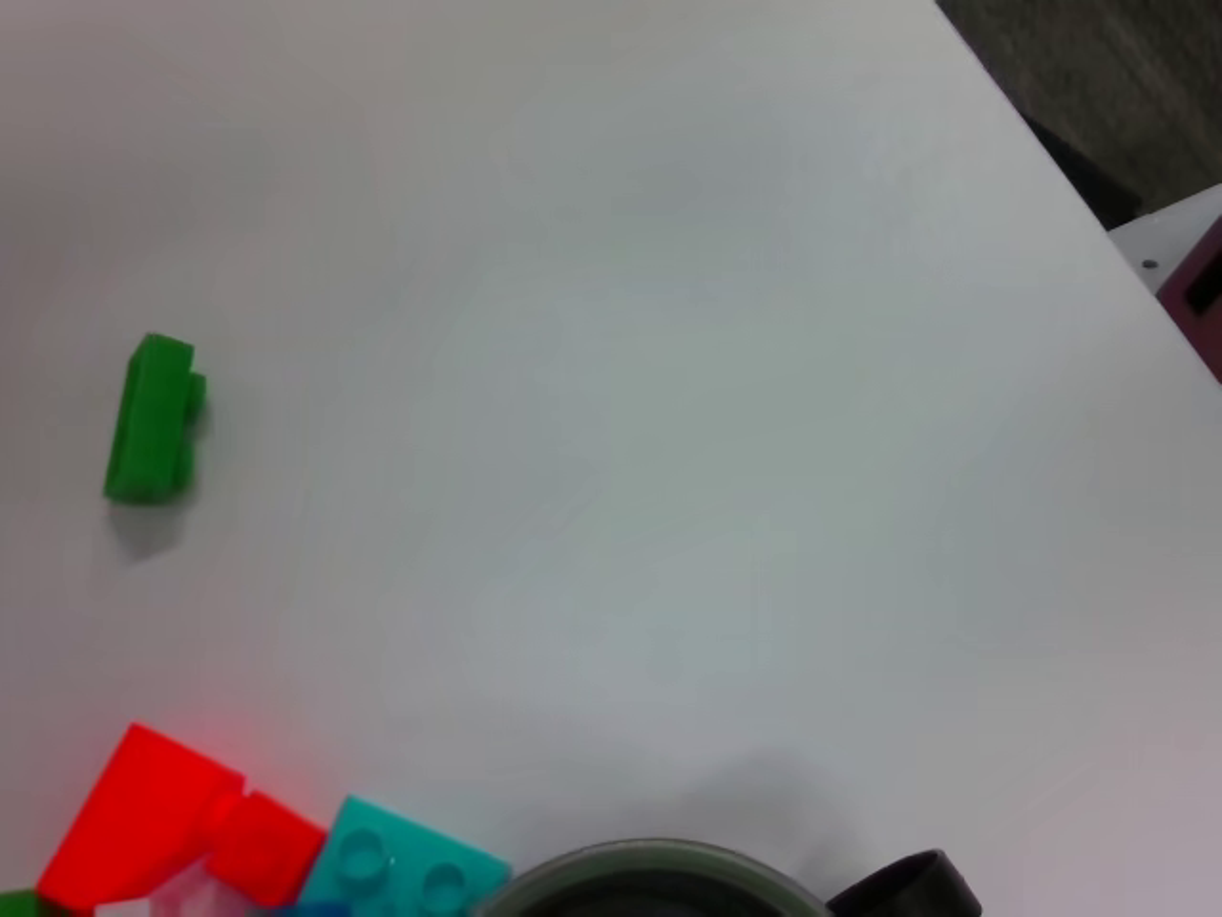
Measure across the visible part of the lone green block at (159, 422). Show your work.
Actual size ≈ 3.4 cm
Opposite edges: (144, 505), (175, 338)
Size in the image = sqrt((175 - 144)^2 + (505 - 338)^2) = 170 px
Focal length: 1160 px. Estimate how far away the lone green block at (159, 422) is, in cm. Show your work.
Depth = focal length * actual size / size in the image = 1160 * 3.4 / 170 = 23.2 cm
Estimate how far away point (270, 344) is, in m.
0.249
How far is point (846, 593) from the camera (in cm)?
22.8
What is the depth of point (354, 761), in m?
0.217
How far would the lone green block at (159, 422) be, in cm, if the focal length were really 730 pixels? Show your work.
Depth = focal length * actual size / size in the image = 730 * 3.4 / 170 = 14.6 cm
